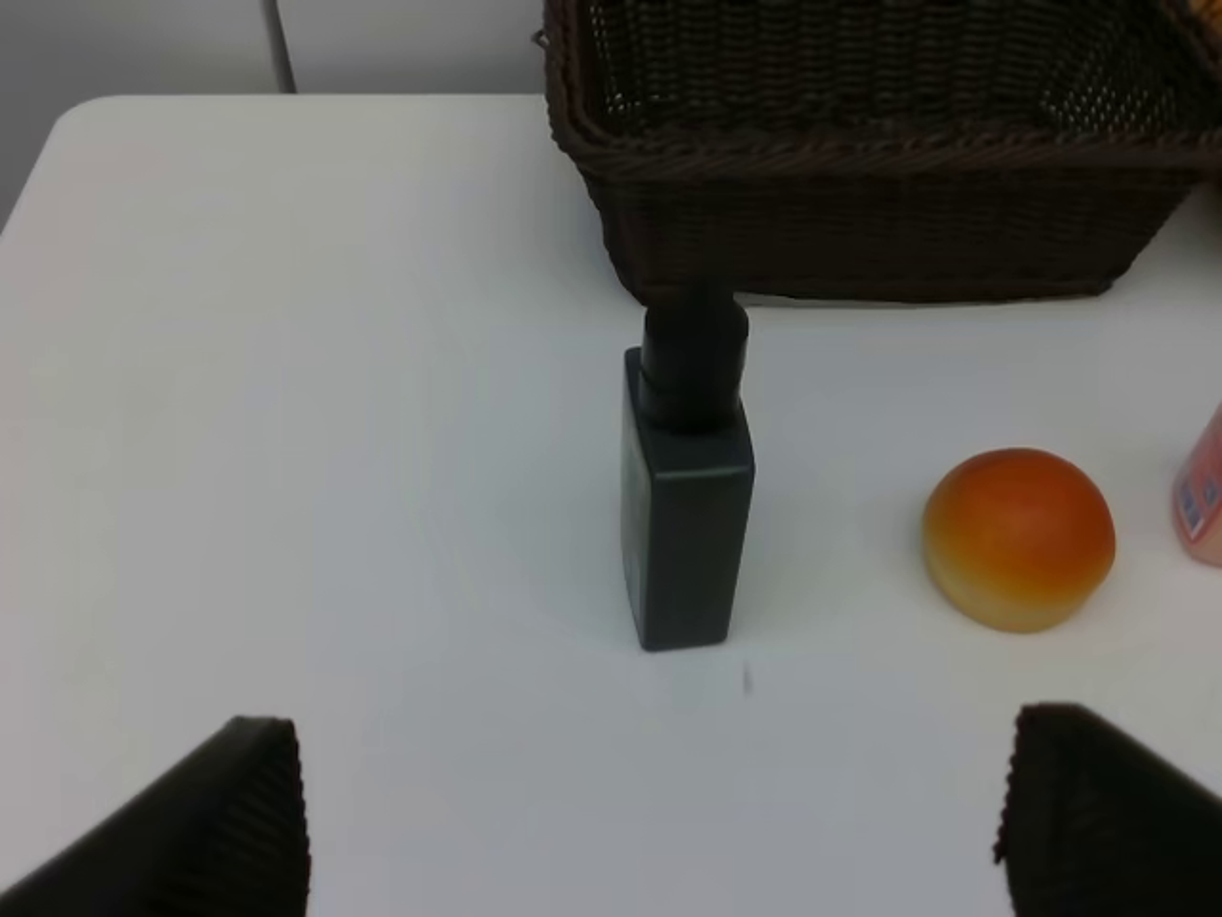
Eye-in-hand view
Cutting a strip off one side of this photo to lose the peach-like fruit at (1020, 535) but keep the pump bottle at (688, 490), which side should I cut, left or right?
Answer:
right
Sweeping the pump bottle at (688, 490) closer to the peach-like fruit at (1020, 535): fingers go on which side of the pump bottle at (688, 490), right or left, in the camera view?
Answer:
left
